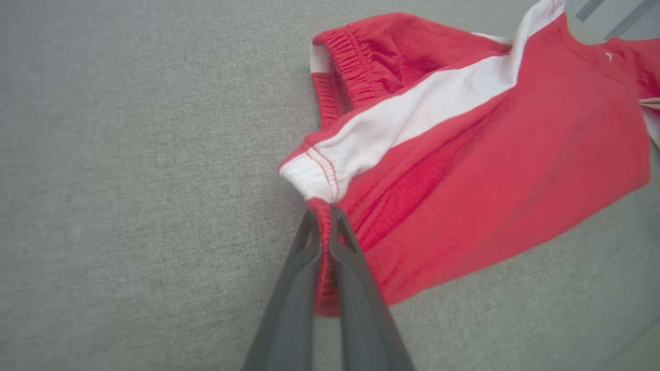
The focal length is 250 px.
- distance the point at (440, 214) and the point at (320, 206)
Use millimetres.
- Roughly 64 millimeters
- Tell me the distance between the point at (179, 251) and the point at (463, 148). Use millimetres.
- Roughly 158 millimeters
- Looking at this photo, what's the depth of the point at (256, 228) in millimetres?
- Roughly 125 millimeters
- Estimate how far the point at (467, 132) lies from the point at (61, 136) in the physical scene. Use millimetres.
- Roughly 222 millimeters
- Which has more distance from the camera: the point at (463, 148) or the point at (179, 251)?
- The point at (463, 148)
